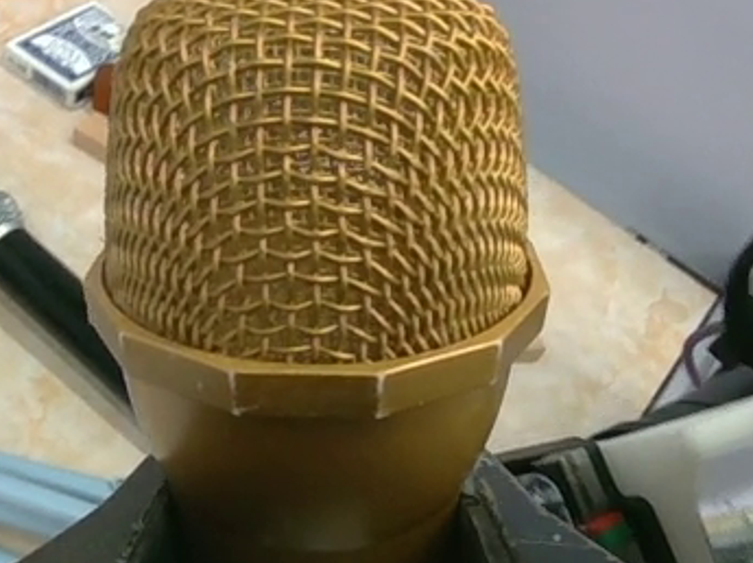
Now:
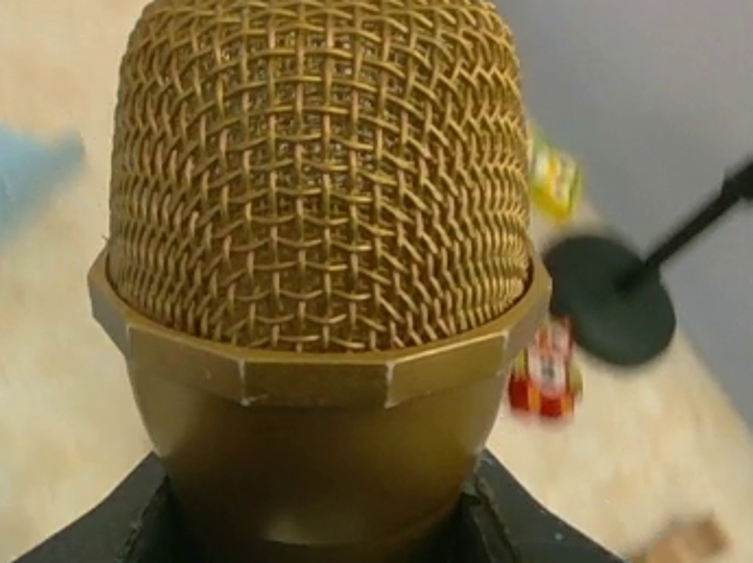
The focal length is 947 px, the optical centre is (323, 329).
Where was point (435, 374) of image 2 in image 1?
moved
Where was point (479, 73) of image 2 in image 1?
moved
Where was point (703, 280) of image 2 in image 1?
hidden
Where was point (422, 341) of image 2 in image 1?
moved
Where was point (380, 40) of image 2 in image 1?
moved
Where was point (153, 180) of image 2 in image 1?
moved
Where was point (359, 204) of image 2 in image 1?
moved
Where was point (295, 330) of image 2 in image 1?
moved
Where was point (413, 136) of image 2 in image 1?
moved
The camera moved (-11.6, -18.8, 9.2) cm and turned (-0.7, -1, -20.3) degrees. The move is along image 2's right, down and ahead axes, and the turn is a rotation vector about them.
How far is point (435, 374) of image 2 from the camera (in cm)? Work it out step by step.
In image 1: it moved, so can't triangulate
Depth by eye ≈ 9.5 cm
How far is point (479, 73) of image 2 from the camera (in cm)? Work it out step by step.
In image 1: it moved, so can't triangulate
Depth by eye ≈ 9.6 cm
